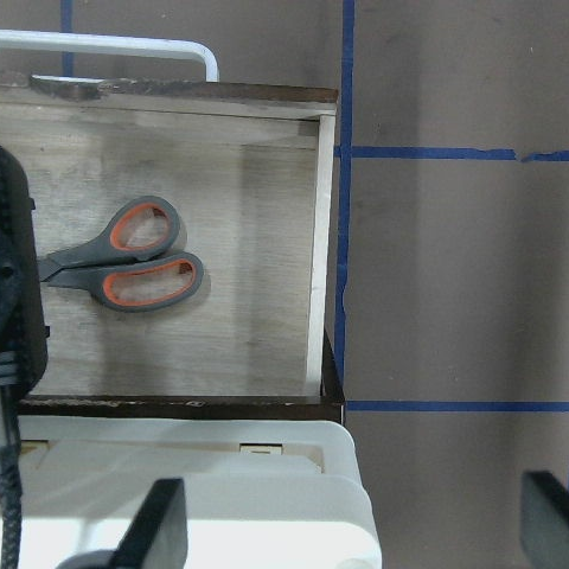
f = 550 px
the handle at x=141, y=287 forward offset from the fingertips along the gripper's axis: 0.23 m
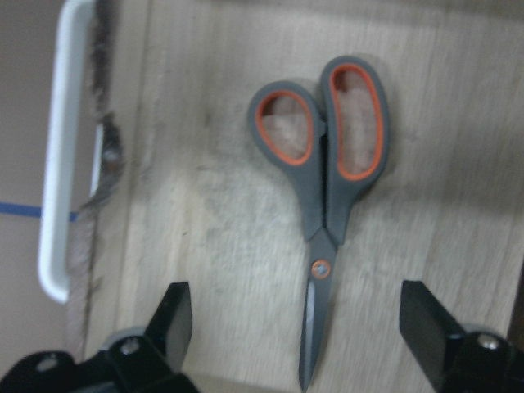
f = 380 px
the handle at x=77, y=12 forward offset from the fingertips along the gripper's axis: 0.06 m
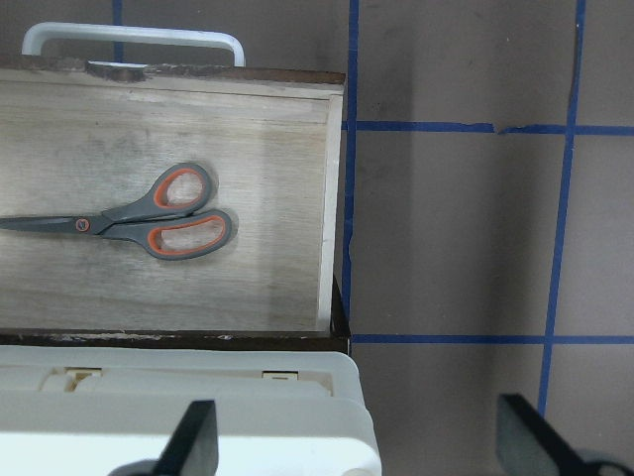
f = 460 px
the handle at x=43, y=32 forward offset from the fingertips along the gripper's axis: 0.20 m
